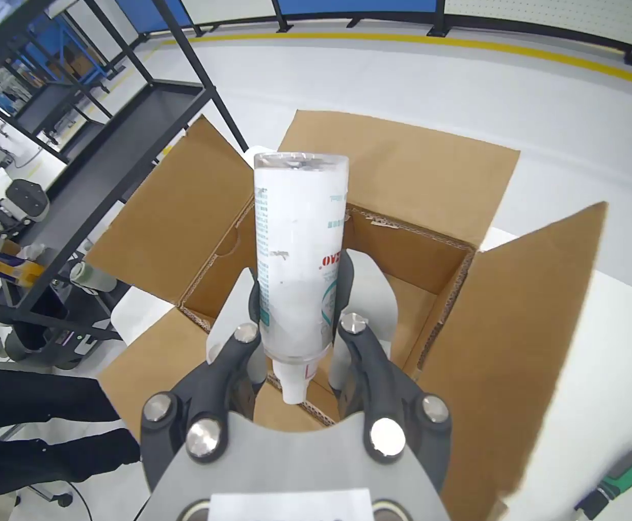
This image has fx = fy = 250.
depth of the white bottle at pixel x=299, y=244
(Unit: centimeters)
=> 8.9 centimetres from the camera.
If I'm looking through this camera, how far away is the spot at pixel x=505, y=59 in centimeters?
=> Somewhere near 148.2 centimetres.
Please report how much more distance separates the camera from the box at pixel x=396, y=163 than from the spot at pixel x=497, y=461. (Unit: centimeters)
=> My estimate is 18.2 centimetres.
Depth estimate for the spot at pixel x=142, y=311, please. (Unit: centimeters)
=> The spot at pixel x=142, y=311 sits about 54.2 centimetres away.
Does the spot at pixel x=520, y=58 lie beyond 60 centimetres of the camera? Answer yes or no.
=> yes
